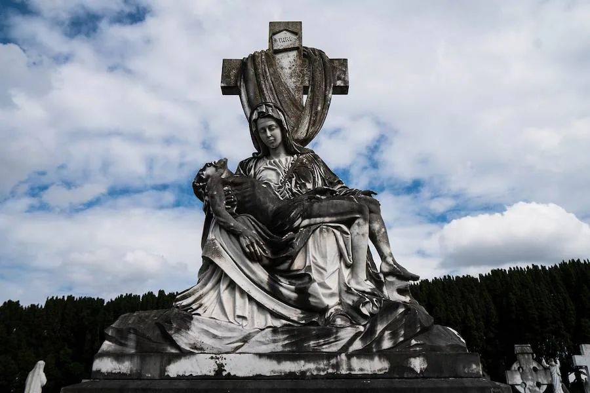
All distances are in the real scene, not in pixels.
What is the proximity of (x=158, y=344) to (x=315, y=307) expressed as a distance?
4.14 ft

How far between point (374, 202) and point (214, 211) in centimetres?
155

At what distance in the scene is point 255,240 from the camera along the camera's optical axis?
155 inches

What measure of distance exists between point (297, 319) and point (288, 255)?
1.91ft

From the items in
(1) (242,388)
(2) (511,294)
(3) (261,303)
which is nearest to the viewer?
(1) (242,388)

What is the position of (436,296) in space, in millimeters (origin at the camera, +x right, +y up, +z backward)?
(5660, -4006, -17938)

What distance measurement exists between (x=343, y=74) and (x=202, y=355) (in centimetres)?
448

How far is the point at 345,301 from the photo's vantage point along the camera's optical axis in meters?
3.76

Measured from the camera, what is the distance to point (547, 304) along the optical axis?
16.8 m

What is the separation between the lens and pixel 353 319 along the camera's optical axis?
11.8 ft

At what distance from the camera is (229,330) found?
11.7ft

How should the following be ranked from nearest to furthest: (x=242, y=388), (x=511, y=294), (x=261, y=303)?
(x=242, y=388) < (x=261, y=303) < (x=511, y=294)

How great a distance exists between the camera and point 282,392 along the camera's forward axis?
3.01 metres

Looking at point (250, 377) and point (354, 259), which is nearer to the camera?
point (250, 377)

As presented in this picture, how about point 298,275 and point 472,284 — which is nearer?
point 298,275

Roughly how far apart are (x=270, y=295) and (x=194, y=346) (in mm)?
753

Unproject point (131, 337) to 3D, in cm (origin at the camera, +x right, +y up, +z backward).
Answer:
(-126, -108, -344)

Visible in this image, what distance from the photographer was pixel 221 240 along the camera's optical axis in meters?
4.07

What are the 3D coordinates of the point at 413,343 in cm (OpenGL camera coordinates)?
(89, -110, -336)

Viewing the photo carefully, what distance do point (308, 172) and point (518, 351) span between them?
10448 mm

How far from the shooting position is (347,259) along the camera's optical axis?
13.2 feet

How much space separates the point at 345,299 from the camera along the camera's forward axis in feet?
12.4

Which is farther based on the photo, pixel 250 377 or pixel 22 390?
pixel 22 390
